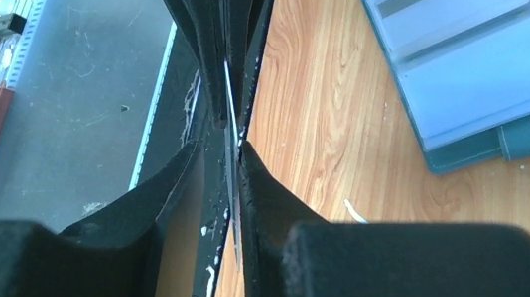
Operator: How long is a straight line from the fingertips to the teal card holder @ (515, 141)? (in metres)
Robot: 0.189 metres
